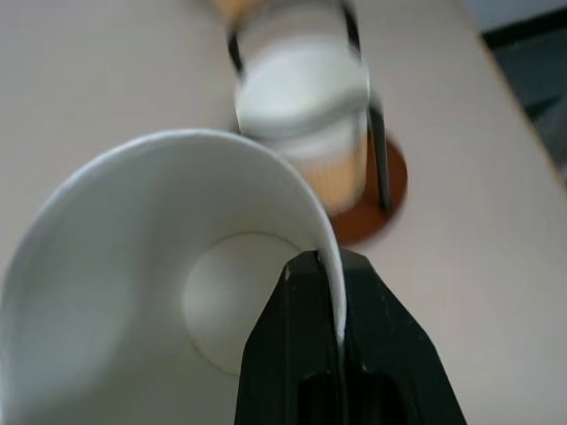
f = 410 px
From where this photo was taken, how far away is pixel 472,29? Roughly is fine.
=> ~13 in
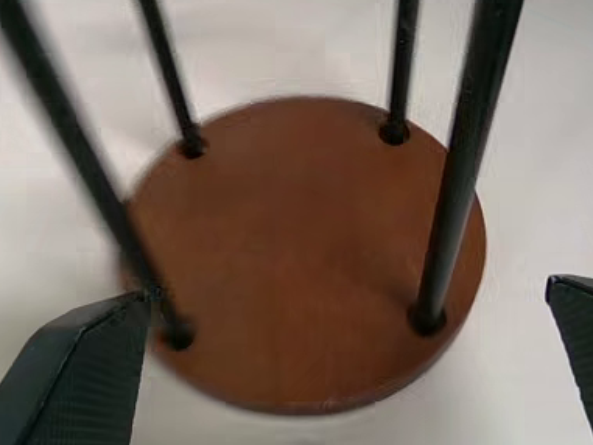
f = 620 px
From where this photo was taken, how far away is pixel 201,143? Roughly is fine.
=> ~8 in
